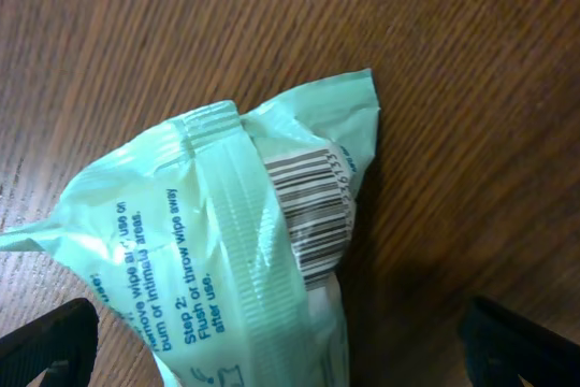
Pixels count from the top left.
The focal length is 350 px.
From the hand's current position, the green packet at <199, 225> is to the left.
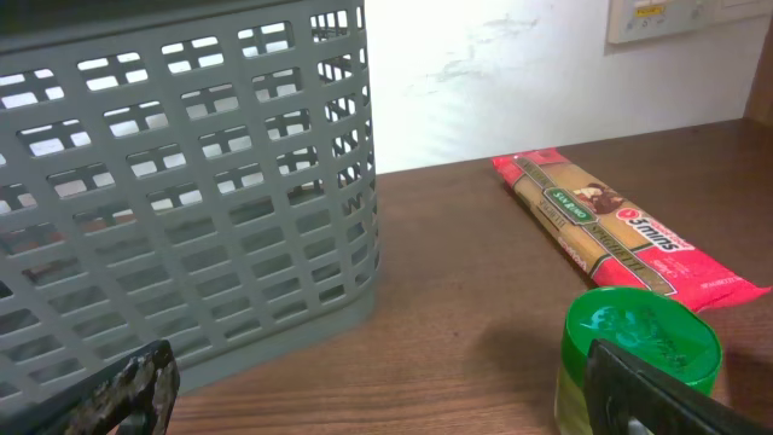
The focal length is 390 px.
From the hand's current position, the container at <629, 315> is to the right.
